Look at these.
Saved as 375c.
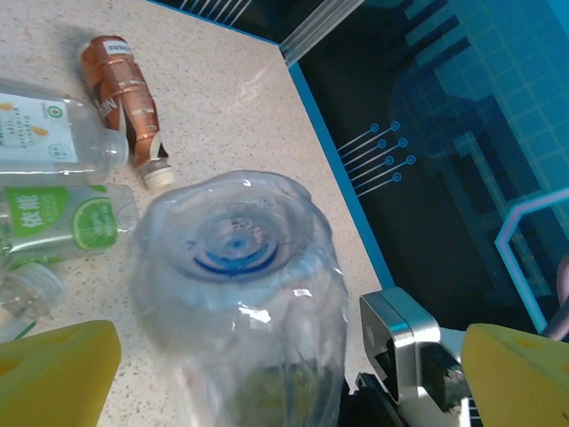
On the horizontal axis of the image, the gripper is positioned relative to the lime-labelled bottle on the right.
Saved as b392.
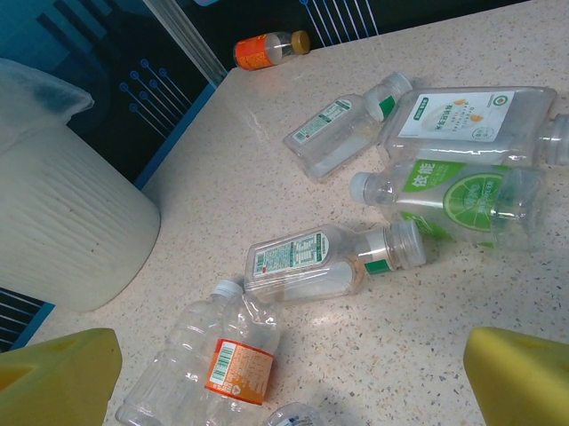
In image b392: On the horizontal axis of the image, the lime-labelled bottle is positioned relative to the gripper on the right.
